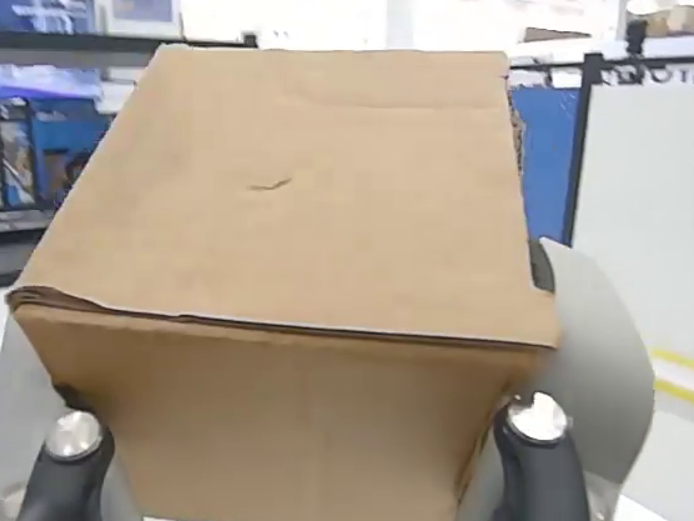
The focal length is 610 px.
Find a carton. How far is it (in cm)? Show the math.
Position in the image: (285, 287)
Edges: (14, 289), (554, 300)
Apparent size = √((554 - 14)² + (300 - 289)²) = 540 px
Physical size ≈ 7.8 cm
Depth = focal length × physical size / apparent size = 610 × 7.8 / 540 = 8.8 cm
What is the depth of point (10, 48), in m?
0.784
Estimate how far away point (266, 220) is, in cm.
9.7
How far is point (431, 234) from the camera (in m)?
0.095
